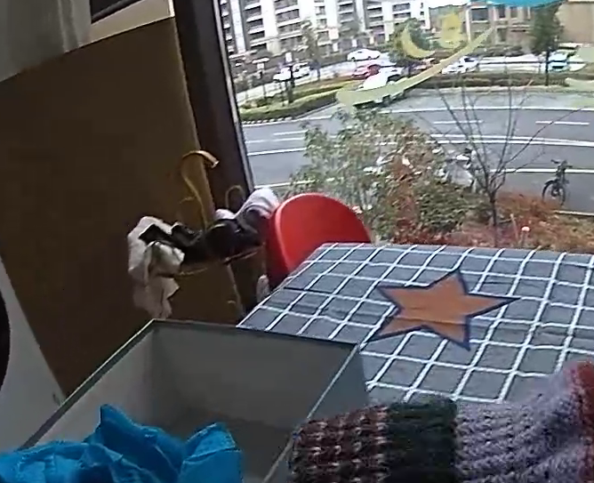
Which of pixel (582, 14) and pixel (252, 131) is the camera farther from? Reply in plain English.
I'd go with pixel (252, 131).

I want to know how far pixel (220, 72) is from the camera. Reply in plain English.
Roughly 1.35 meters from the viewpoint.

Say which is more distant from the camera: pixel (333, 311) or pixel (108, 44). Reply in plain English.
Pixel (108, 44) is further away.

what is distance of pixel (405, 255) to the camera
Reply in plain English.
0.67 meters or so.

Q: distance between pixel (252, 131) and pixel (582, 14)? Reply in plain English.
About 0.84 meters, straight-line.

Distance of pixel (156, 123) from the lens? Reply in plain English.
1.28 meters from the camera.

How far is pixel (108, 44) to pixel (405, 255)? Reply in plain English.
Around 0.94 meters, point to point.

